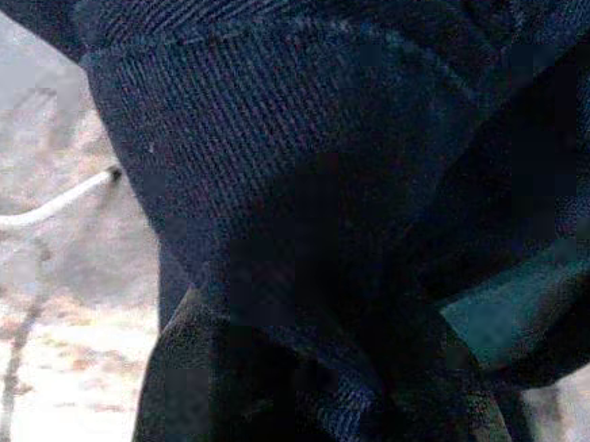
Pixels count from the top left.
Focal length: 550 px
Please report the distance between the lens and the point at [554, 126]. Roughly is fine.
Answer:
The point at [554, 126] is at a depth of 9 centimetres.
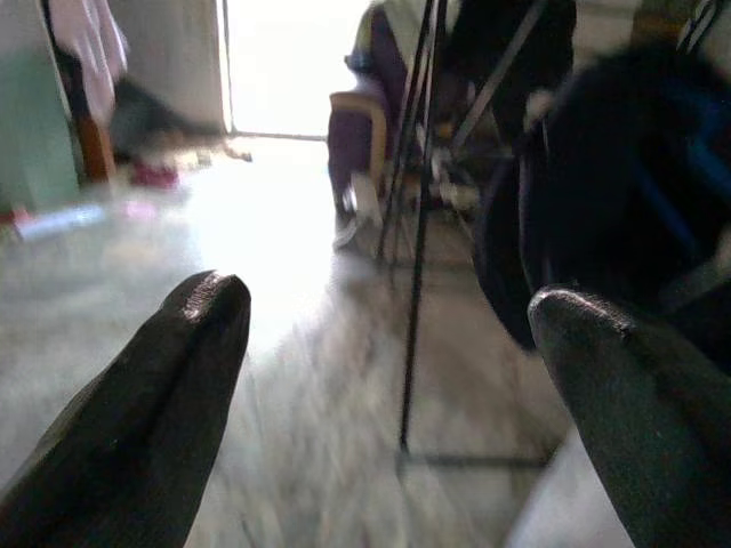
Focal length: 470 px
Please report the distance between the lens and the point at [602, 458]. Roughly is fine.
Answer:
The point at [602, 458] is at a depth of 8 centimetres.
